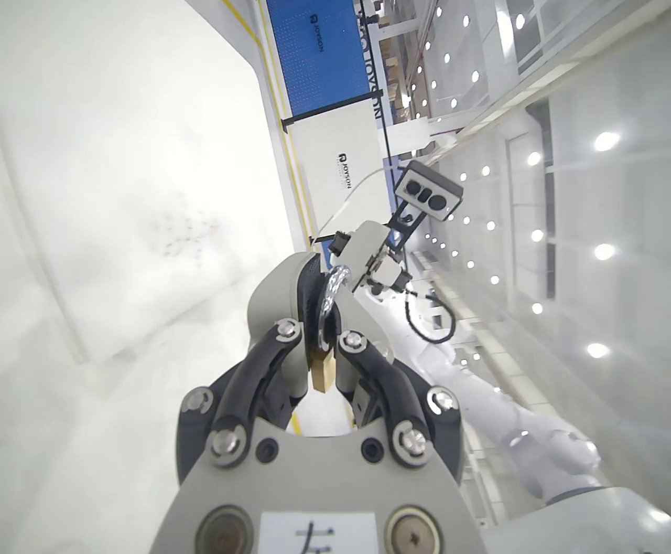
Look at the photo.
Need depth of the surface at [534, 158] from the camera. around 4.43 metres
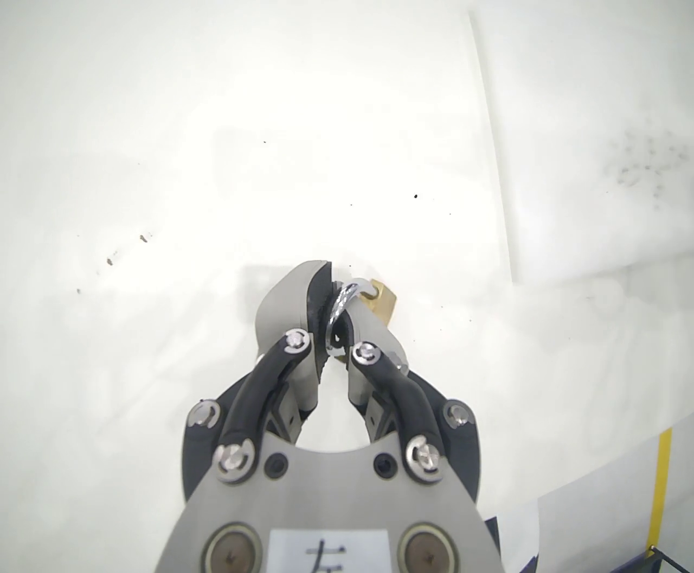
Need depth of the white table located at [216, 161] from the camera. around 0.15 metres
